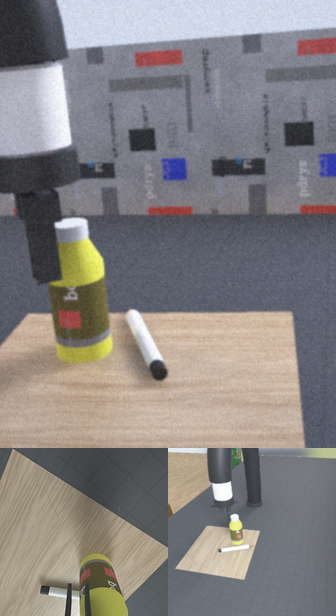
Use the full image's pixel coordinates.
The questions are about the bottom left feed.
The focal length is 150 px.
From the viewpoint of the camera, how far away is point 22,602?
0.850 feet

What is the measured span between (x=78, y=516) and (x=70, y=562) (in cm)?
7.4

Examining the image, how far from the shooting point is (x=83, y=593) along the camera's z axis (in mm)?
166

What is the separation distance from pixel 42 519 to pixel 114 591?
0.424ft

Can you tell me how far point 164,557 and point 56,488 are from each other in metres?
0.19

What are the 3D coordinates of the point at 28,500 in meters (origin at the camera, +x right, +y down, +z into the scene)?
(-0.074, -0.042, 0.196)

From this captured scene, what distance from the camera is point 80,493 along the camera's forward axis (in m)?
0.20

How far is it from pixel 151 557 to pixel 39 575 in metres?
0.18

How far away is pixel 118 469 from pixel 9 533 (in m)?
0.17

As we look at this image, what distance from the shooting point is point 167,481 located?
19.4 centimetres

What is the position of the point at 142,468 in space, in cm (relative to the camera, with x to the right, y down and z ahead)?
(7.1, -7.7, 18.8)

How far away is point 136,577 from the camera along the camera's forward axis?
24.5 cm

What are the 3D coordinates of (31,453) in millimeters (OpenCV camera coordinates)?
(-64, -95, 177)

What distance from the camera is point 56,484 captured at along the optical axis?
7.50 inches

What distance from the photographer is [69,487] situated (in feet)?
0.63

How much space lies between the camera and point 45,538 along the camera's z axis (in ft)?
0.71

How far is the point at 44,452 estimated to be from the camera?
0.18 metres
